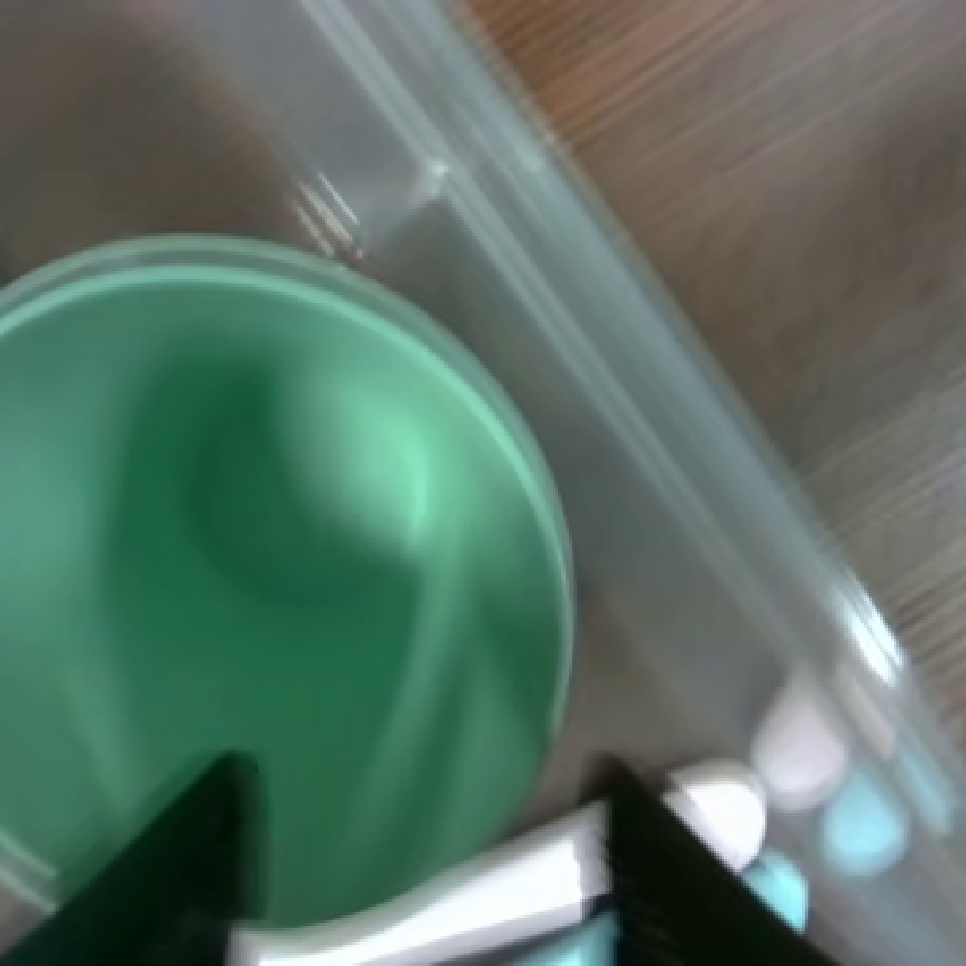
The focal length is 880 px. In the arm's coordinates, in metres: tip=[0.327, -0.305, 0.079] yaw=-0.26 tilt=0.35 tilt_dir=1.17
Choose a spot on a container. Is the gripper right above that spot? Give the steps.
Container: pixel (406, 178)
Where the gripper would land: (401, 603)
Offset right in the picture ≈ 0.000 m
Offset up in the picture ≈ 0.086 m
Picture right, in the arm's axes = (cos(yaw), sin(yaw)) = (cos(-0.26), sin(-0.26)) = (0.966, -0.257)
Picture up, in the arm's axes = (-sin(yaw), cos(yaw)) = (0.257, 0.966)
Move = offset right · picture right + offset up · picture up = 0.000 · (0.966, -0.257) + 0.086 · (0.257, 0.966) = (0.022, 0.083) m
Target = tip + move = (0.327, -0.305) + (0.022, 0.083) = (0.349, -0.222) m
Distance to move = √(0.022² + 0.083²) = 0.086 m
Lined up (within 0.02 m)? 0.086 ≥ 0.02, so no
